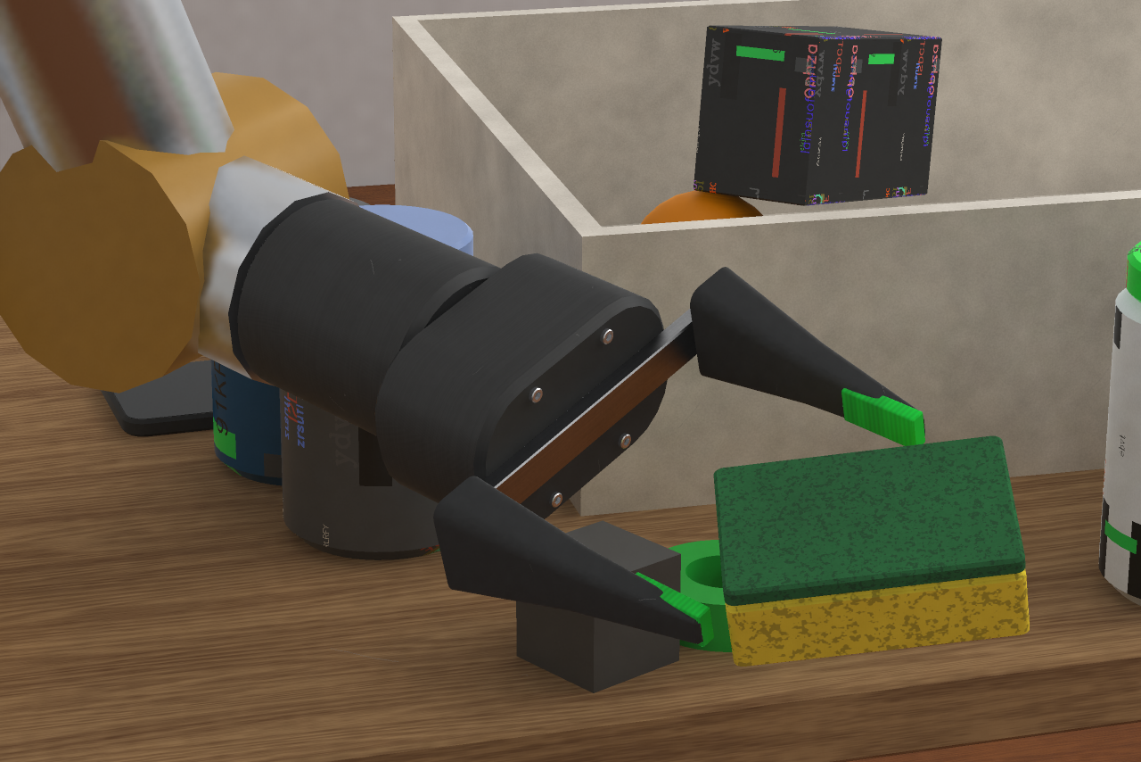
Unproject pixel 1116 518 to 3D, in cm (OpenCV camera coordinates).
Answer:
(20.9, 5.3, 118.5)

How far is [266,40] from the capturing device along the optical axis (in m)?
4.20

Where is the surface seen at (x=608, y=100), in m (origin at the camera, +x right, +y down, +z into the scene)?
(0.020, -0.148, 1.631)

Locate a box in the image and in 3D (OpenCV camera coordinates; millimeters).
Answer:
(816,113), at (112, -122, 1409)

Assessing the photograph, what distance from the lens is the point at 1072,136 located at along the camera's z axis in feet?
5.59

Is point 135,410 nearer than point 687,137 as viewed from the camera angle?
Yes

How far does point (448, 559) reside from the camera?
94.6 centimetres

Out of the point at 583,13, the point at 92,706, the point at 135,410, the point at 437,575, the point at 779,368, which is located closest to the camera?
the point at 779,368

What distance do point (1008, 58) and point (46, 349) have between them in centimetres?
75.1

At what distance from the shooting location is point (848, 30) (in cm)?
149.4

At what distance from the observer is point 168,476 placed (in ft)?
4.31

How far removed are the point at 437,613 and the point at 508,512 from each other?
0.835ft

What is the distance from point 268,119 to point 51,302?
10.2 centimetres

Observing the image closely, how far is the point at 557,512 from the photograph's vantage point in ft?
4.19

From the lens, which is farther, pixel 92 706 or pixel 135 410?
pixel 135 410

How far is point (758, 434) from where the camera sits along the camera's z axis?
1.28 m

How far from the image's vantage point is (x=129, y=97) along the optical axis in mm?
1036

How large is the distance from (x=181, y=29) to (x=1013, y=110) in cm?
74.2
